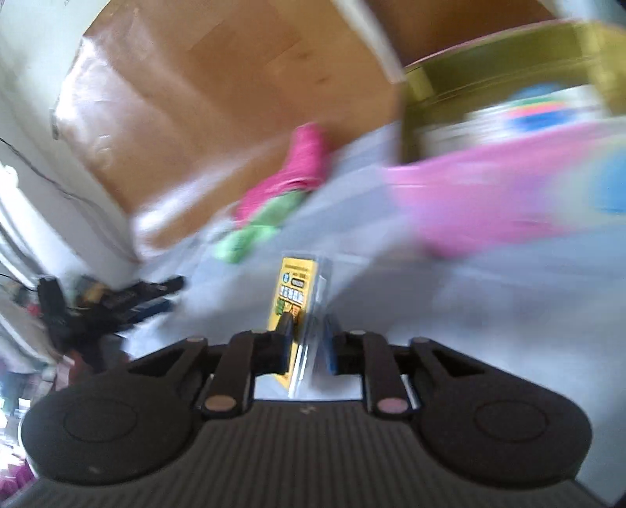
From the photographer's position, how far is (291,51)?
1.356 ft

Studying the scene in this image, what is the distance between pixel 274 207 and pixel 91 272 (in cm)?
73.3

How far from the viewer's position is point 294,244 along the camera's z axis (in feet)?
0.98

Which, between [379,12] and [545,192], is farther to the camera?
[379,12]

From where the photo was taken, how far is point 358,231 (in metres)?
0.25

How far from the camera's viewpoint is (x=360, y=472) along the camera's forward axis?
3.9 cm

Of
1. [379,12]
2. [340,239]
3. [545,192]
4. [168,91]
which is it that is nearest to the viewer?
[545,192]

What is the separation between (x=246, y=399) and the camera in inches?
2.38

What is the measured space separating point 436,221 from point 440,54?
1.010ft

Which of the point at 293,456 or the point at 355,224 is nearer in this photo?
the point at 293,456

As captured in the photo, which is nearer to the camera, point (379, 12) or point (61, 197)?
point (379, 12)

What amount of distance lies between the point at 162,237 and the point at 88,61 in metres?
0.50

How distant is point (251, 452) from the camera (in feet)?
0.14

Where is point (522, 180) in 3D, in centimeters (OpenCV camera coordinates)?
(10.8, -3.6, 11.2)

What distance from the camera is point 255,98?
1.578 feet

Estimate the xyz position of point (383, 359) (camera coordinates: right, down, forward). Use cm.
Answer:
(2.3, 3.1, 8.0)

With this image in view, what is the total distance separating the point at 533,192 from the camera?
11.4cm

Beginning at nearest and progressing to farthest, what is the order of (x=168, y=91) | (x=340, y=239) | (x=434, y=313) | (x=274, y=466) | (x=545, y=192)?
(x=274, y=466), (x=545, y=192), (x=434, y=313), (x=340, y=239), (x=168, y=91)

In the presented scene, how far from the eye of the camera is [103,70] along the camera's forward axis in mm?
430

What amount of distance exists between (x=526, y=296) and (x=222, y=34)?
554 millimetres

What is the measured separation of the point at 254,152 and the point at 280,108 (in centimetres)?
10.8

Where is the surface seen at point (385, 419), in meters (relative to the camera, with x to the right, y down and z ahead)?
(0.018, 0.037, 0.055)

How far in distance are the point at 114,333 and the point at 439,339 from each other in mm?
313
